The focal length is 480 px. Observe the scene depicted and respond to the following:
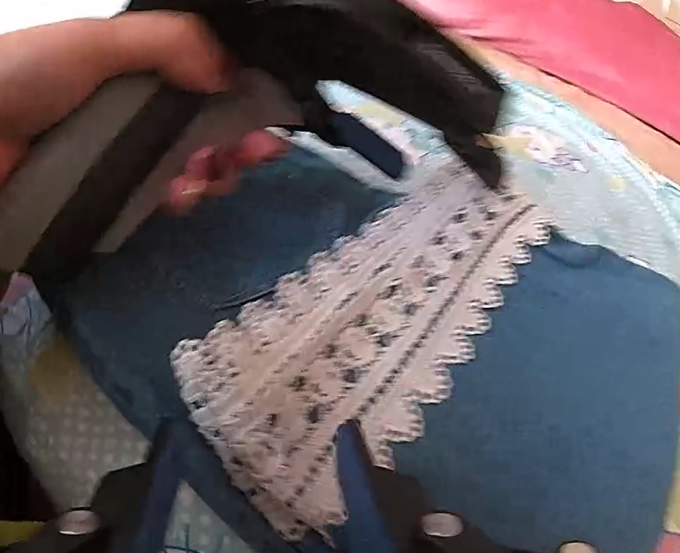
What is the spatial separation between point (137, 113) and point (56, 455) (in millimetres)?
131

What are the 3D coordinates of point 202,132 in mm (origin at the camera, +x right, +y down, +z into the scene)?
(-43, -47, 143)

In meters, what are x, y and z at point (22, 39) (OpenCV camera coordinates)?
(-0.082, -0.067, 0.095)

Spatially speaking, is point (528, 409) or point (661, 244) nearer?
point (528, 409)

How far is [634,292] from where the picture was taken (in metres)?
0.24

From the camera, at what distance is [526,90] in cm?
51.3

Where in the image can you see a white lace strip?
(341,333)

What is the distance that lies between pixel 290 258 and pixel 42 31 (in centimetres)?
13.8

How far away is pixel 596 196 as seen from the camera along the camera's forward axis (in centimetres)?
34.6

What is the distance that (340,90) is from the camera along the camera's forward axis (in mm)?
414

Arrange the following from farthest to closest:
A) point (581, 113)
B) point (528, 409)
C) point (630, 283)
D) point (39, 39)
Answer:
point (581, 113), point (630, 283), point (528, 409), point (39, 39)

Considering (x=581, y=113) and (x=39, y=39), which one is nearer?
(x=39, y=39)

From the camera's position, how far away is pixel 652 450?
0.17 m

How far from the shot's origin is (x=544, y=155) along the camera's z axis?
15.18 inches

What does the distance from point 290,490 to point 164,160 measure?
0.11 meters

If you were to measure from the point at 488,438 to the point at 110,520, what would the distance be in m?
0.14

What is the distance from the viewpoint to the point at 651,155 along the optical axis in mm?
484

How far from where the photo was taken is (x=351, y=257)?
0.693 ft
